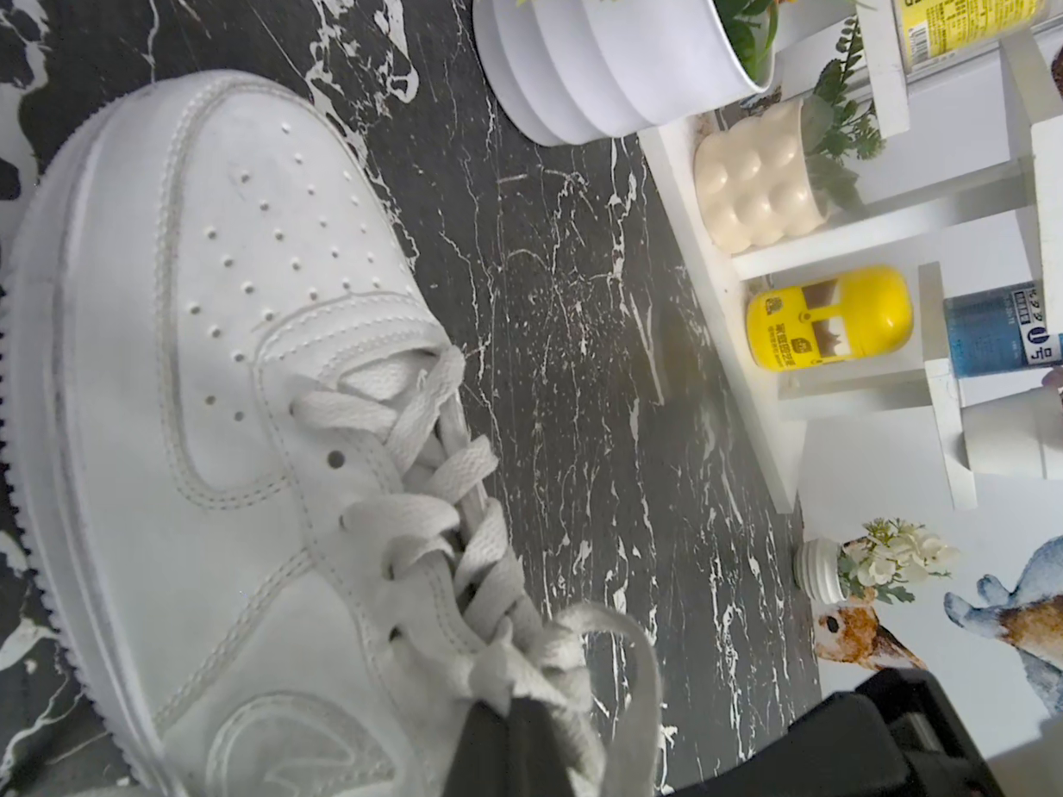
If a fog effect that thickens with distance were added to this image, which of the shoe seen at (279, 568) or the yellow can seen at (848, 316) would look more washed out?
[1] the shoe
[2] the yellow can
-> 2
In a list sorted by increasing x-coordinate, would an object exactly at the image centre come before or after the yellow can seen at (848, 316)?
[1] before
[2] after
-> 1
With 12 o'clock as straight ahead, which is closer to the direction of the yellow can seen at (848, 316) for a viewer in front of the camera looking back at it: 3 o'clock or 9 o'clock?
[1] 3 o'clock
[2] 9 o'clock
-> 2
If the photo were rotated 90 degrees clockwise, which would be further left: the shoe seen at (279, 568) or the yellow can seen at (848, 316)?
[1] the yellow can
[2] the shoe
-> 2
